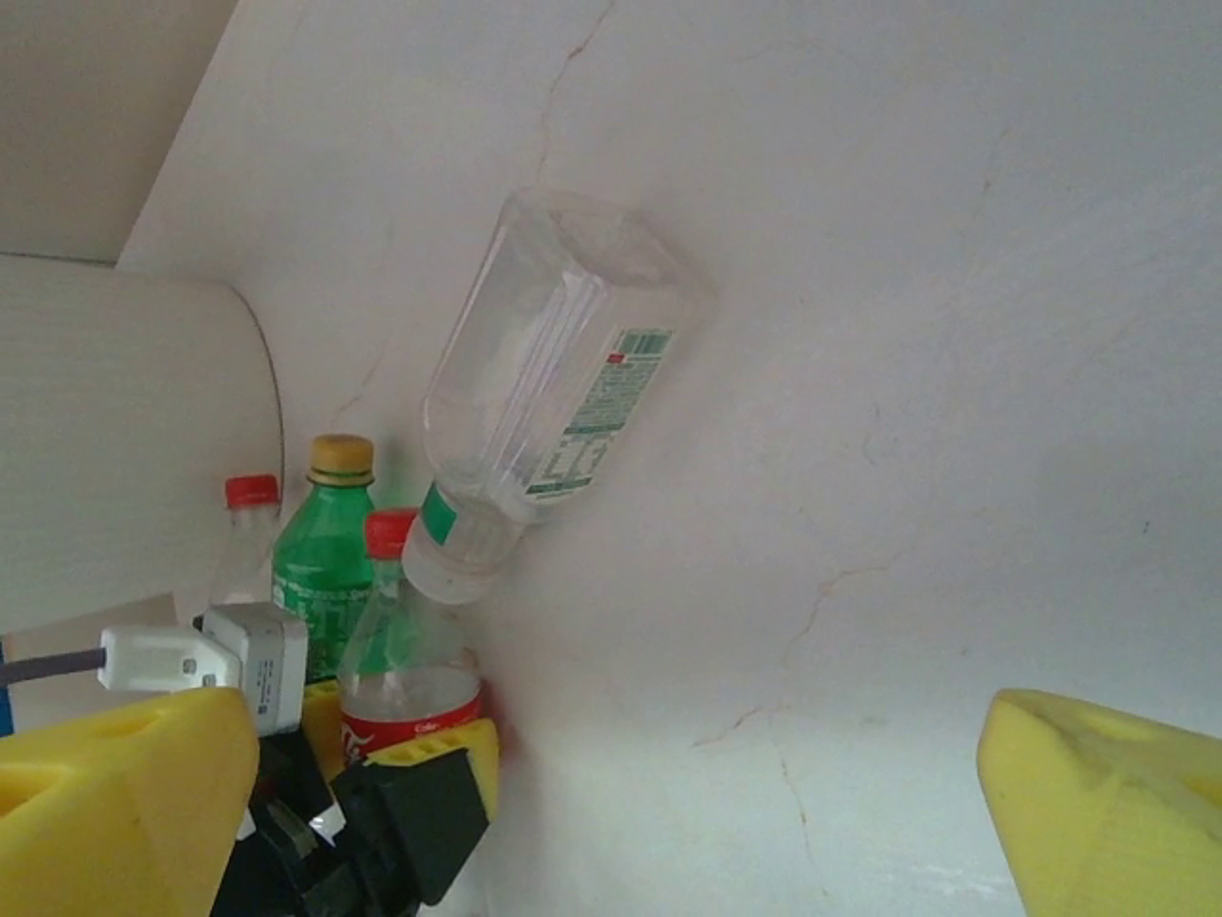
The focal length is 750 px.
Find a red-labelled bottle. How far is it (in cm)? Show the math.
Position in the image: (409, 679)
Edges: (396, 509), (413, 735)
Size in pixels = sqrt((413 - 396)^2 + (735 - 509)^2) = 227 px
Real size: about 9.5 cm
Depth = focal length * real size / size in pixels = 750 * 9.5 / 227 = 31.4 cm
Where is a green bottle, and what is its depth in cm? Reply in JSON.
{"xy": [319, 562], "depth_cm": 37.1}
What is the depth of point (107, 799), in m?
0.069
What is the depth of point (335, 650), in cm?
37.6
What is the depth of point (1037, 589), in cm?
18.3
